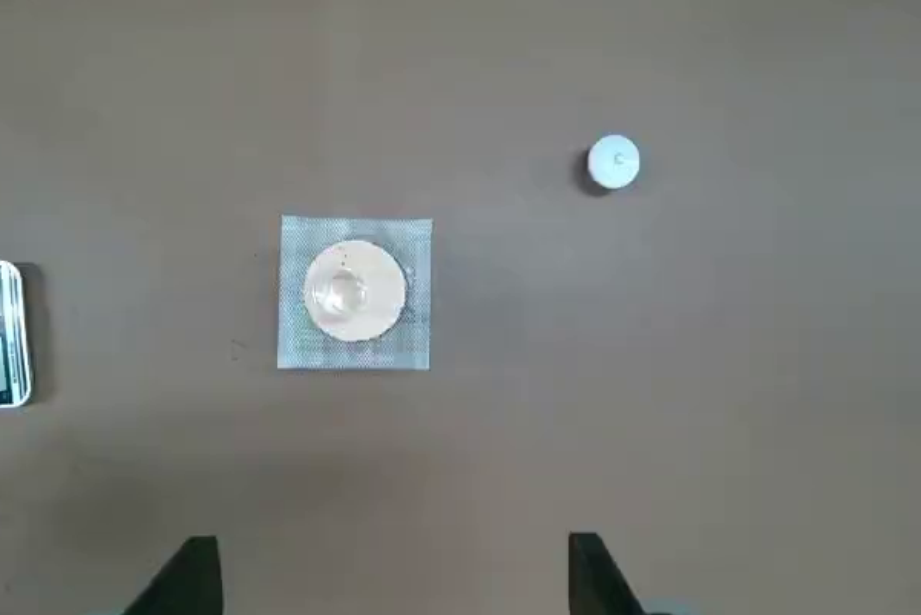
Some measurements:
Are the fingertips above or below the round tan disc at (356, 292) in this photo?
Below.
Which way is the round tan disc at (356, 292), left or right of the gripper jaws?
Left.
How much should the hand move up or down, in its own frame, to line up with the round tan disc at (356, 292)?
Up by 4.7 cm.
